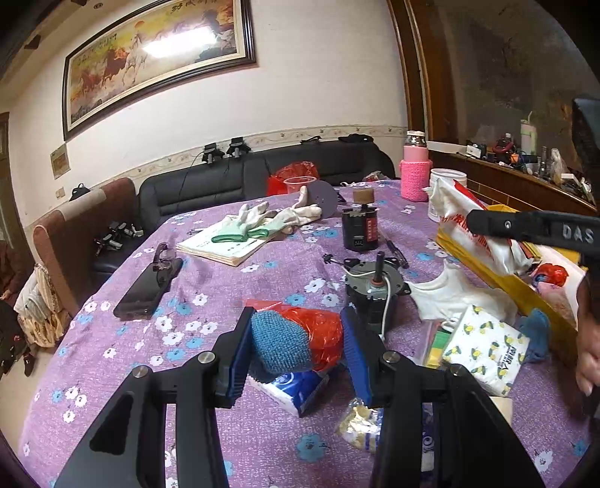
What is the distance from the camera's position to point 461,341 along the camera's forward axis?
0.134 metres

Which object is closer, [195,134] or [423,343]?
[423,343]

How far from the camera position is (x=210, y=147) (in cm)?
142.5

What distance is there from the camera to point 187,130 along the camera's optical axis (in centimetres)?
139.3

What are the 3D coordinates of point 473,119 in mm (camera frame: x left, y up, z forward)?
(-1105, 845, 957)

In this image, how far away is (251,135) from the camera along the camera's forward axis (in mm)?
1502

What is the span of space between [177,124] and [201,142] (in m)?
0.254

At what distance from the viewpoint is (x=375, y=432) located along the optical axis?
0.346 feet

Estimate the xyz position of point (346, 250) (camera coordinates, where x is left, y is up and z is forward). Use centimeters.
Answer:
(-7.4, 0.4, 35.4)

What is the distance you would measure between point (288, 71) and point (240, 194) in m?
1.007

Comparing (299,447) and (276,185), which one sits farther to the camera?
(276,185)

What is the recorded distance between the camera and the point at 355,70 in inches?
53.20

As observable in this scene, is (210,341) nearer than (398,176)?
Yes

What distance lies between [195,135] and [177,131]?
15.0 cm

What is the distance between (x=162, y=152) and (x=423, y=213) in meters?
1.771

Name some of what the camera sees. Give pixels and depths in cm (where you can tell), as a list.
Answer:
- lemon-print tissue pack (488, 345)
- small motor (371, 285): 19.8 cm
- purple flowered tablecloth (210, 300): 28.1 cm
- blue tissue pack (296, 387): 14.7 cm
- phone (146, 285): 30.5 cm
- yellow box (484, 268)

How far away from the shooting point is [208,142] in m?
1.465

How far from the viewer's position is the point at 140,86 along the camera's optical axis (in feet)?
3.639
